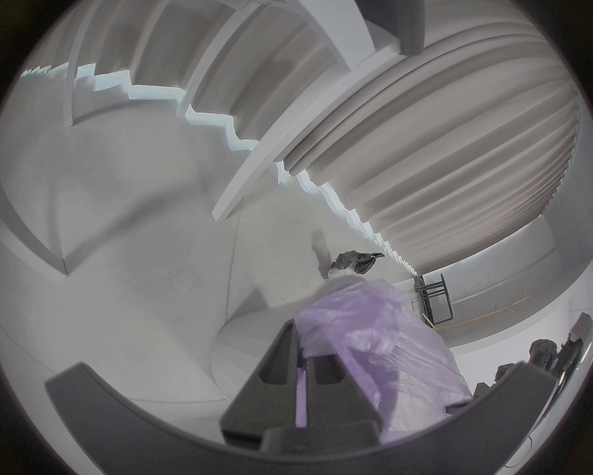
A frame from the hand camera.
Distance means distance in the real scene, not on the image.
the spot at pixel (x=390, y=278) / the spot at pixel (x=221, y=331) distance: 47 inches
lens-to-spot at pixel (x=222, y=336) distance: 10 inches
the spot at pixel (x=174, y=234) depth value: 10 inches
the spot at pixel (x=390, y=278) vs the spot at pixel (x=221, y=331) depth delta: 33 inches
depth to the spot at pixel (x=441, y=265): 73 inches
